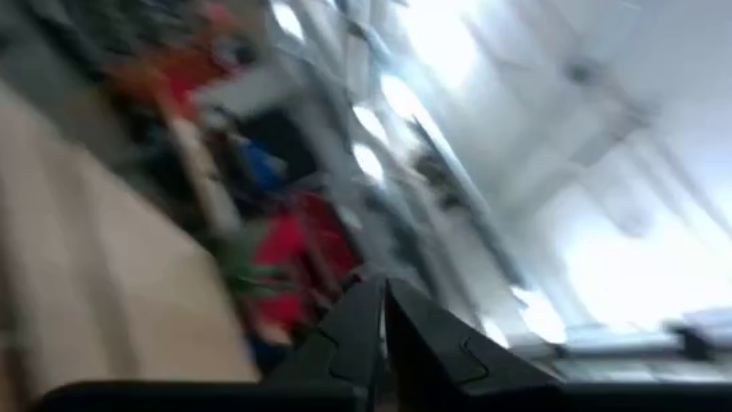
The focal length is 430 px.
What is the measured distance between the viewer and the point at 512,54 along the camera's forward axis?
10.526 feet

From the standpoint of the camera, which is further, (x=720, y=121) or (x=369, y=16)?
(x=369, y=16)

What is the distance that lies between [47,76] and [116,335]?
360.3 centimetres

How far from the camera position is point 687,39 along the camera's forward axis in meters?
2.201

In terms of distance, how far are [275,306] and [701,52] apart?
2466 millimetres

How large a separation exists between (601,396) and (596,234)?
3.616 m

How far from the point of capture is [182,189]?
12.996 ft

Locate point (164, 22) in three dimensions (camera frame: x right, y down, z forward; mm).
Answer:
(-1861, -1694, 3944)

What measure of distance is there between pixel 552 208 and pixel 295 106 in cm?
315.6

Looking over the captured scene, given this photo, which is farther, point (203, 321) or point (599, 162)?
point (599, 162)

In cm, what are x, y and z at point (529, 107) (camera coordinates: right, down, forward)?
(120.8, -72.6, 329.6)

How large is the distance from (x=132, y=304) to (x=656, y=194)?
3.098 meters

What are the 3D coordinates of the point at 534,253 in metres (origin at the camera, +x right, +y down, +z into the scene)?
(1.509, 0.430, 3.936)

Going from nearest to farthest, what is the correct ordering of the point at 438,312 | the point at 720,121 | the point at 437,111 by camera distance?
the point at 438,312, the point at 720,121, the point at 437,111

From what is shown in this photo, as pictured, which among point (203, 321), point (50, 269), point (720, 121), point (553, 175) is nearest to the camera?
point (50, 269)

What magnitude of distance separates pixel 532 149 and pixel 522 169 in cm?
23.6

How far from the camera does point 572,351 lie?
2858 mm

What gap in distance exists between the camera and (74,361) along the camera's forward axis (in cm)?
19.1

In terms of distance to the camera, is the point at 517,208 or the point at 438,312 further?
the point at 517,208

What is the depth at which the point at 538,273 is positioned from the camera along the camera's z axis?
13.031 ft

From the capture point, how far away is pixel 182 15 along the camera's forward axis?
13.155 ft

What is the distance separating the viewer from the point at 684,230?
2.639 meters

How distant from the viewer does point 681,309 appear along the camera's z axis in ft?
9.374
